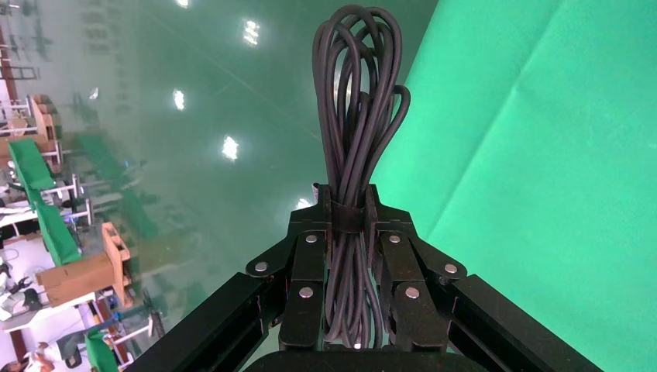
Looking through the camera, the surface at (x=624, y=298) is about 12.9 inches away.
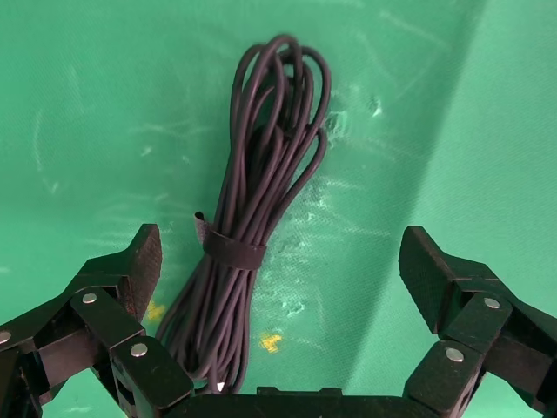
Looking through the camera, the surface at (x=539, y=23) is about 6.6 inches away.
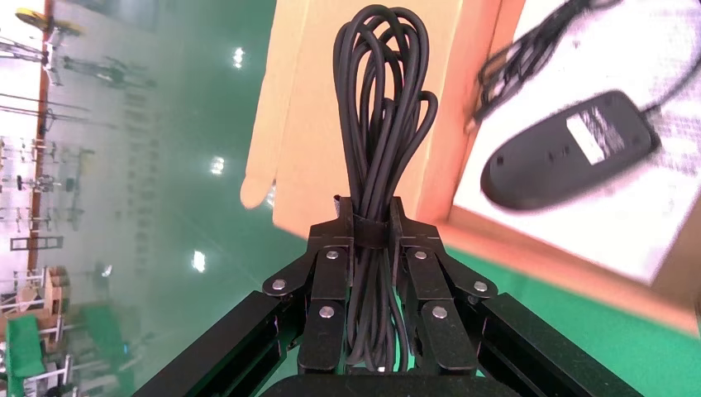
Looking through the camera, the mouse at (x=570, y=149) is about 9.5 inches away.
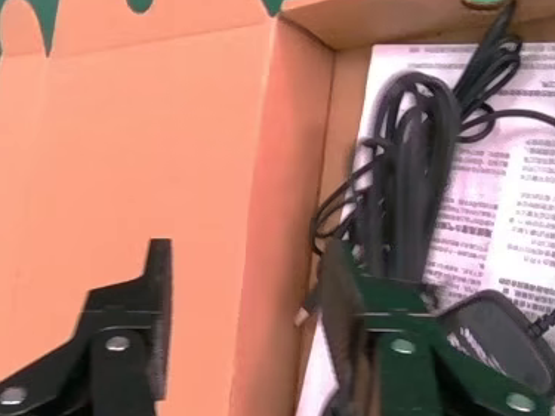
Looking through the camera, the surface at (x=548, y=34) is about 10.8 inches away.
